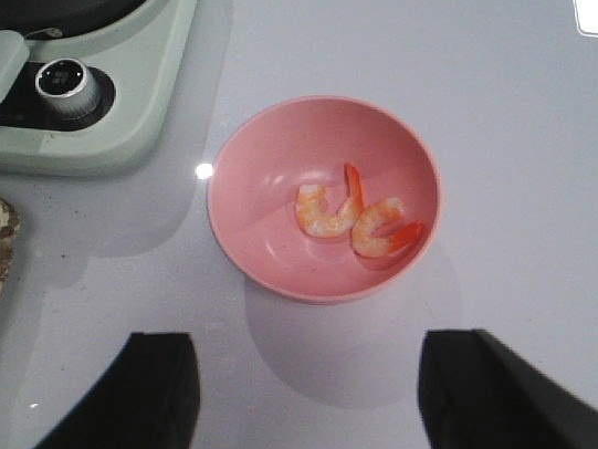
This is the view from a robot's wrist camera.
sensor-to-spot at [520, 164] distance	15.2in.
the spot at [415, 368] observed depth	12.9in.
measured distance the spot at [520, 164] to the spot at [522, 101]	2.2in.
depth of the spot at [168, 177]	15.3in.
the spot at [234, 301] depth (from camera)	13.7in.
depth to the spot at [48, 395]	12.8in.
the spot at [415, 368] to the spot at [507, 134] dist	7.3in.
